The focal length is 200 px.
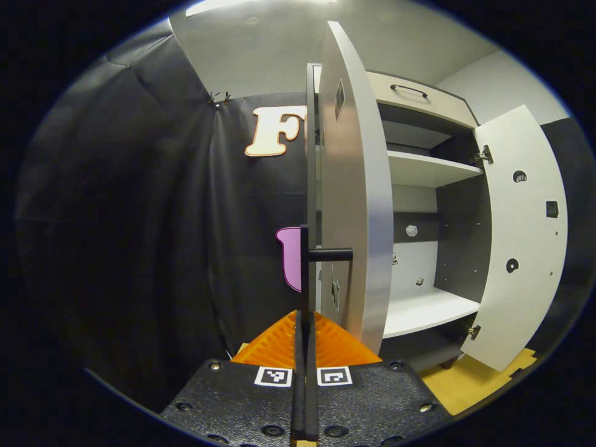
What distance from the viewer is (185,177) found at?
675 millimetres

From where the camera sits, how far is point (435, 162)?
1.217 ft

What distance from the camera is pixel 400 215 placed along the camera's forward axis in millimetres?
599

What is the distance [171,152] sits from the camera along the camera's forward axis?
1.912 feet

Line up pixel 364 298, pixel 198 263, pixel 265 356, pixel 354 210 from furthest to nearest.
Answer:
pixel 198 263 → pixel 354 210 → pixel 364 298 → pixel 265 356

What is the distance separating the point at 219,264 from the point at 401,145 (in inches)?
35.79

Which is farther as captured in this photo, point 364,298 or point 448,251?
point 448,251

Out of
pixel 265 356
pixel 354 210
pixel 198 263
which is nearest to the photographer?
pixel 265 356

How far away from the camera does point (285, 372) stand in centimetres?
6.0

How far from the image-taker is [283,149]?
0.814 meters

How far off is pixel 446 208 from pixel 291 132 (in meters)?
0.729

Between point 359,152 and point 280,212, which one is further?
point 280,212

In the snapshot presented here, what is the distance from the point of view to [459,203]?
47.2cm

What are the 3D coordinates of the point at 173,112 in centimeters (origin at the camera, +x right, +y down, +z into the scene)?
(-48.5, -48.8, 53.6)

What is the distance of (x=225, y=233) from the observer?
0.793 m

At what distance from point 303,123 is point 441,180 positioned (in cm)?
65.0

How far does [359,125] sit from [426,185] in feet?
2.107

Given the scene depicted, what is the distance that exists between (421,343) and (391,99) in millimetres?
851

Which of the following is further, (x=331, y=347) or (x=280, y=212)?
(x=280, y=212)

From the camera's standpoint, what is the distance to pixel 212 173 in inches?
31.49

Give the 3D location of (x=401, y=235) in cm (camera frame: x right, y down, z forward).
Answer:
(34.5, 4.5, 60.0)

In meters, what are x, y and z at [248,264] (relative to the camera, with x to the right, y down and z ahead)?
(-0.210, 0.195, 0.795)

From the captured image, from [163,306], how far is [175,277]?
13.5 centimetres
